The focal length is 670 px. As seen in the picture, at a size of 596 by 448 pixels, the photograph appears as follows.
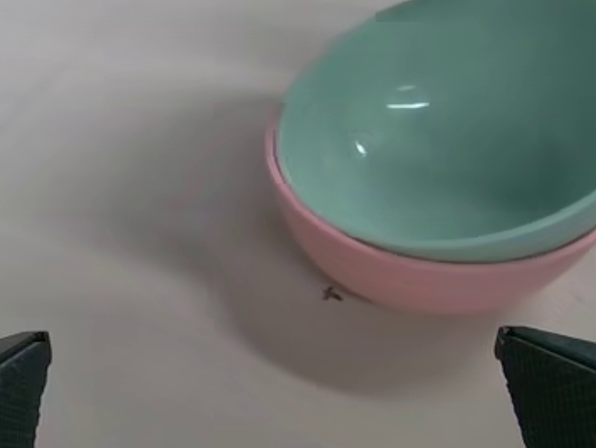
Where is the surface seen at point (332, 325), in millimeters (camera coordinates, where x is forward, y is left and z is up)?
(255, -13, -39)

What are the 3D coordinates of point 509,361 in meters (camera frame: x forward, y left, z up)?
(0.102, -0.031, -0.021)

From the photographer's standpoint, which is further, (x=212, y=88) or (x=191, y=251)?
(x=212, y=88)

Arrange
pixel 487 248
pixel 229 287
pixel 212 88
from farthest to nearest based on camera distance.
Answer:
pixel 212 88 → pixel 229 287 → pixel 487 248

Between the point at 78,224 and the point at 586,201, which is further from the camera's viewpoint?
the point at 78,224

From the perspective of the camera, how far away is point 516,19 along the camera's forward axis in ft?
0.903

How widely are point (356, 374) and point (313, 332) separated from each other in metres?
0.024

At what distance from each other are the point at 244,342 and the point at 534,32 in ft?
0.529

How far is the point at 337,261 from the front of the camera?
23.3cm

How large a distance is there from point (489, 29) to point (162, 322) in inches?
6.83

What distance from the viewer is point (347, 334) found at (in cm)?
25.3

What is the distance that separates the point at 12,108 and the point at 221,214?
150mm

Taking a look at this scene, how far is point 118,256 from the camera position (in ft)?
0.921

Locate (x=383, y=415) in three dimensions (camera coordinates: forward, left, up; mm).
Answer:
(228, -29, -66)

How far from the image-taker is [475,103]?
0.958 ft

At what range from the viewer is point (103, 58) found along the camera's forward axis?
0.391m

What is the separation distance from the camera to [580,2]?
10.18 inches

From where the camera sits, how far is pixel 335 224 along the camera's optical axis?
0.223m

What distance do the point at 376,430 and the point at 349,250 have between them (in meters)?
0.062

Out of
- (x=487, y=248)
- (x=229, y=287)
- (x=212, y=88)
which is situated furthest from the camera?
(x=212, y=88)

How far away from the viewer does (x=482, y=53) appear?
28.6 centimetres

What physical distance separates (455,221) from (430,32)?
79 millimetres
